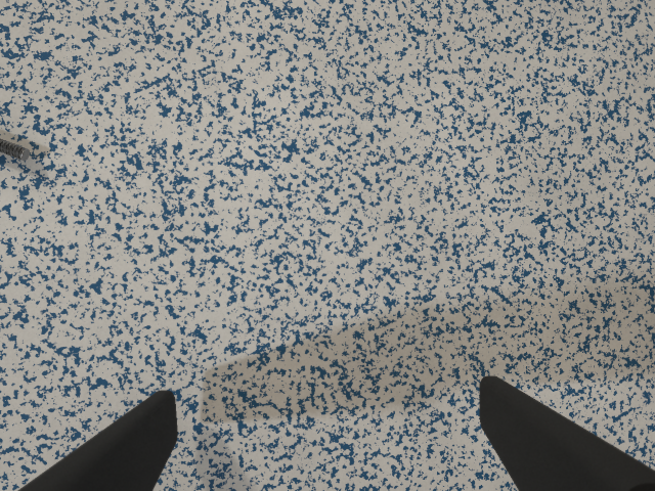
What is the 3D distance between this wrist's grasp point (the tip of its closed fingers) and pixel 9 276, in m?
0.105

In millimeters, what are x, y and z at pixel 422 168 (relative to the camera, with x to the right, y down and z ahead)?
(33, -27, 161)

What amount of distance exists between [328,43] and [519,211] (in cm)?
9.0

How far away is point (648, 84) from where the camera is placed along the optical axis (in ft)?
0.575

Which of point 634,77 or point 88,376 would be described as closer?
point 88,376

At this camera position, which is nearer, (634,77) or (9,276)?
(9,276)

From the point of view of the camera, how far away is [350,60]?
158 millimetres

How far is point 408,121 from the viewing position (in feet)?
0.528

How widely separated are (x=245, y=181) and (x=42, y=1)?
0.083 metres

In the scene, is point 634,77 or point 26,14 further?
point 634,77

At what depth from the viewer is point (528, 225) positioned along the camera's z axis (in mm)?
167

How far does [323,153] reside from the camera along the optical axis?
15.6 cm

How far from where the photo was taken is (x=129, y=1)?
0.148 m

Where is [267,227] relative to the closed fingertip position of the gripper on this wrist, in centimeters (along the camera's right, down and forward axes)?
(-2.0, -5.5, 1.5)

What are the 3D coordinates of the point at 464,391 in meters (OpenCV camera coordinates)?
(0.048, 0.051, 0.162)

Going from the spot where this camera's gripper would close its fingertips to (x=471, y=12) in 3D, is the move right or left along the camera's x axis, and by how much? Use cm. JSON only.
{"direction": "right", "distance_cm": 5.1}

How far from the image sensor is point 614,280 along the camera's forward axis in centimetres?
17.2

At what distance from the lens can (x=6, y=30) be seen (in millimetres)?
143

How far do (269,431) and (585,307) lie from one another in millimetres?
122

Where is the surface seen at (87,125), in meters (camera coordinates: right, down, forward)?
(-0.076, -0.038, 0.145)

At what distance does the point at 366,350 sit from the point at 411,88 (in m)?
0.092

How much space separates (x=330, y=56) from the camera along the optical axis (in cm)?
15.7

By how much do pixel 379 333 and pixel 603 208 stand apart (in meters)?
0.097

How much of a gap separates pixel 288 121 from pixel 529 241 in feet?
0.315
